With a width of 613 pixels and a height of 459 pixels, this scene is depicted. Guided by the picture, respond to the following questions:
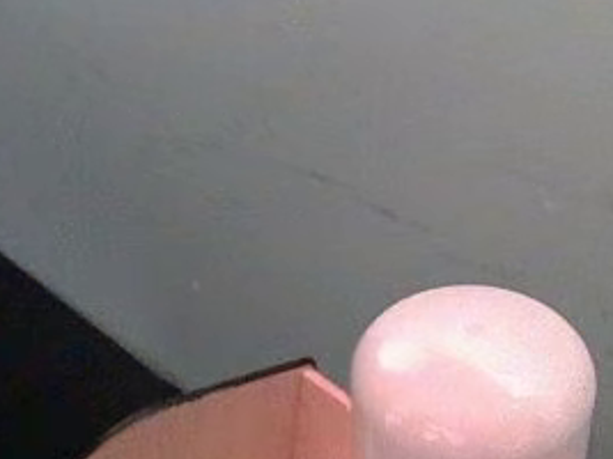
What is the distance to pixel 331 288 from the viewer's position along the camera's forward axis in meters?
0.474

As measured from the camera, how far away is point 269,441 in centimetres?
37.1

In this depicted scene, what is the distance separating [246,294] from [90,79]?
7.71 inches

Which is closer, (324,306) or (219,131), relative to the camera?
(324,306)

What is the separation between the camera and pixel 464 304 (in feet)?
0.422

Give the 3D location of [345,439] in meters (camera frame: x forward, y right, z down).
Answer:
(0.350, 0.016, 0.081)

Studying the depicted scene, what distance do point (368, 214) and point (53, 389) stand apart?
0.879 feet

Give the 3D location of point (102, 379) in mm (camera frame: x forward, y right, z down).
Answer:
(609, -131, 98)

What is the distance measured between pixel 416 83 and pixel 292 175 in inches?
4.05

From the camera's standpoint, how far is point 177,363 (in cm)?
60.6

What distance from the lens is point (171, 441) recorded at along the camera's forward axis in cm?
34.0

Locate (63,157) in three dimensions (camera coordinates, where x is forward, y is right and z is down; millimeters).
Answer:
(673, -172, -52)

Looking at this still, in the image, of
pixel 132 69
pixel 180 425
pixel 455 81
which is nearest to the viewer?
pixel 180 425

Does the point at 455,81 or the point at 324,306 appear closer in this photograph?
the point at 455,81

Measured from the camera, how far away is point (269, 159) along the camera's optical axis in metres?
0.493

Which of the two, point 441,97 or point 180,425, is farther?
point 441,97

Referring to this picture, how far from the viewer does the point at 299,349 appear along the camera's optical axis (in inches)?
19.88

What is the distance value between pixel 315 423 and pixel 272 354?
16.0 centimetres

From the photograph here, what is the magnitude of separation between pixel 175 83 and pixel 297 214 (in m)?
0.124

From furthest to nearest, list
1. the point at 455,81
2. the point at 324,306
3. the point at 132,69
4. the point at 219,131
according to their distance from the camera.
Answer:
the point at 132,69
the point at 219,131
the point at 324,306
the point at 455,81

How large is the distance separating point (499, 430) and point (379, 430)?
0.053 ft

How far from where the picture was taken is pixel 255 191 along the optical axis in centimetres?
50.7

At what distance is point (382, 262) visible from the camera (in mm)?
441
